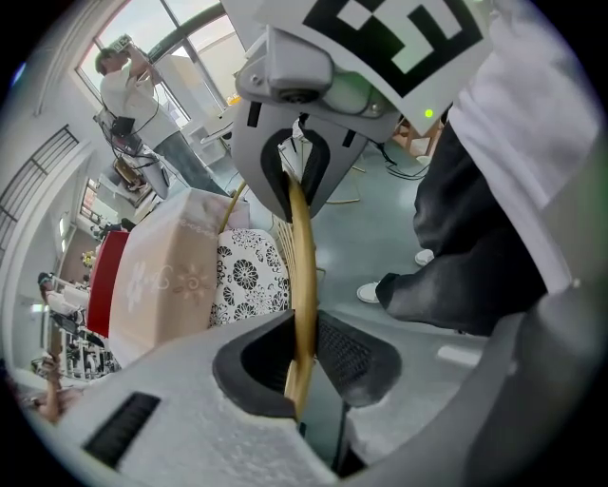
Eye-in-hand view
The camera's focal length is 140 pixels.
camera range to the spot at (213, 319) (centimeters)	36.9
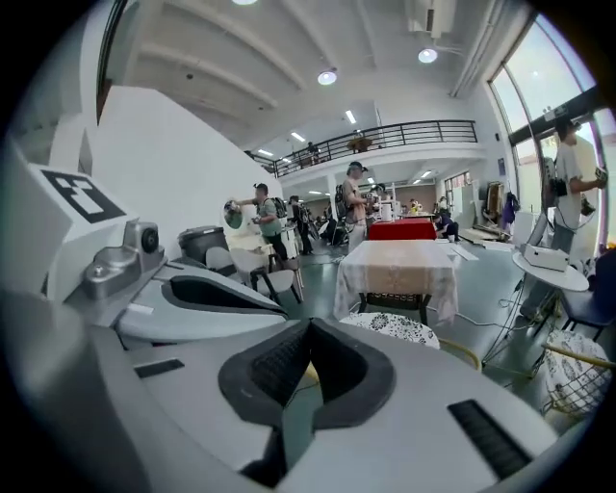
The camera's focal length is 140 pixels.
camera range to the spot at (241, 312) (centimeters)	8.3
